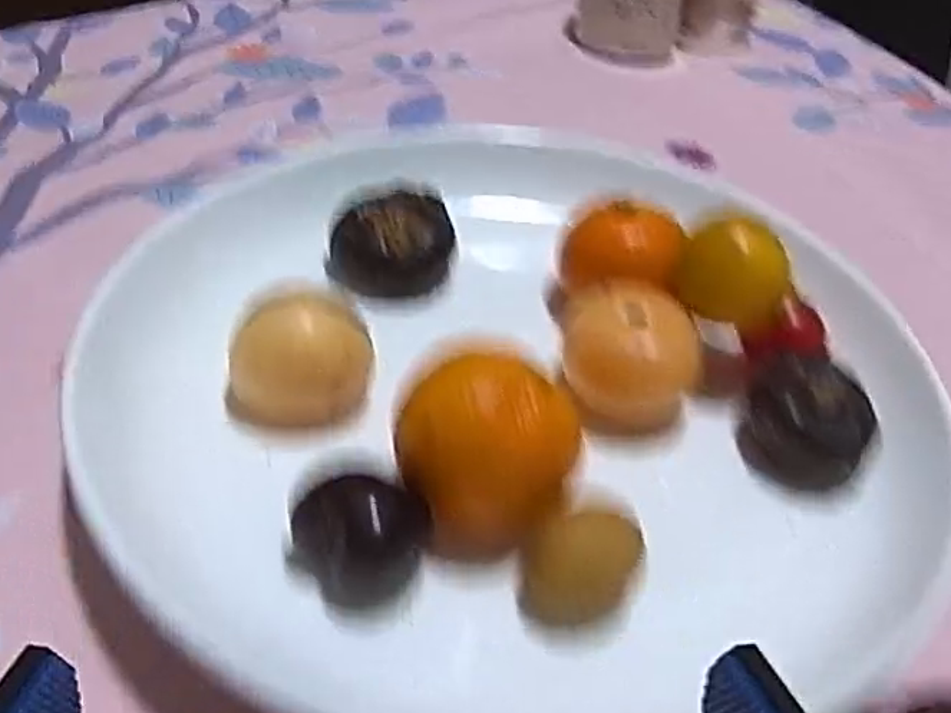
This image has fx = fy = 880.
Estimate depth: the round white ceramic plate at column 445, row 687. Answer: Approximately 0.192 metres.
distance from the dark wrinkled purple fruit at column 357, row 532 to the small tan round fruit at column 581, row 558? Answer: Just about 0.051 metres.
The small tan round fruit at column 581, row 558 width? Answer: Something like 0.028 metres.
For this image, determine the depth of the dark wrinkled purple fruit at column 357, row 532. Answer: 0.197 metres, roughly.
